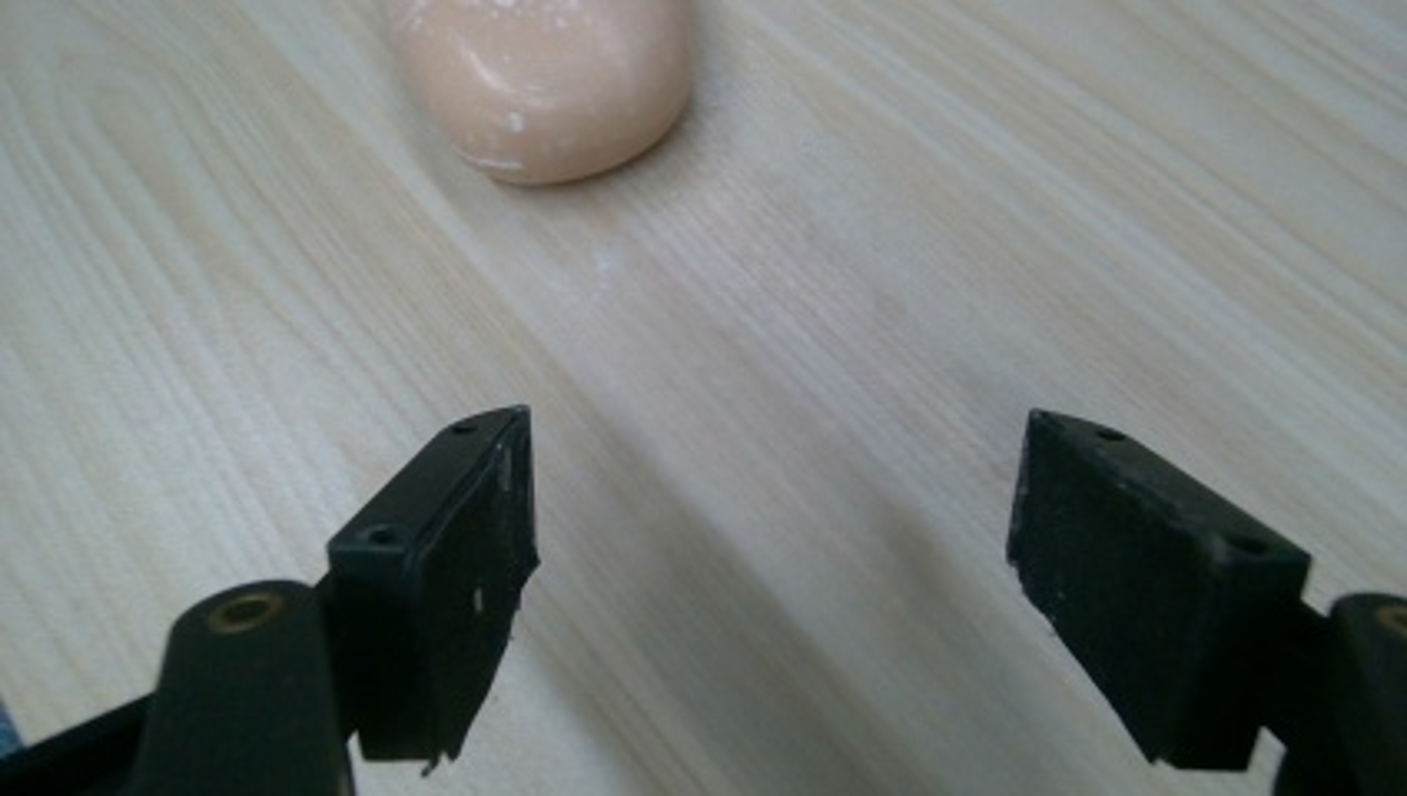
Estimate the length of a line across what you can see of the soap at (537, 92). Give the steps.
Real span ~ 5.1 cm
Edge pixels: (416, 92), (691, 92)
Span in the image = 691 - 416 = 275 px
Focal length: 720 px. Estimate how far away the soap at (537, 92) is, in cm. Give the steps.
Depth = focal length * real span / span in the image = 720 * 5.1 / 275 = 13.4 cm
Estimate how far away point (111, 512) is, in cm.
13.2
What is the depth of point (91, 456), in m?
0.135
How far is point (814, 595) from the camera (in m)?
0.122
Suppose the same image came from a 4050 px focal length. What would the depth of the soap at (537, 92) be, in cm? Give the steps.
Depth = focal length * real span / span in the image = 4050 * 5.1 / 275 = 75.1 cm
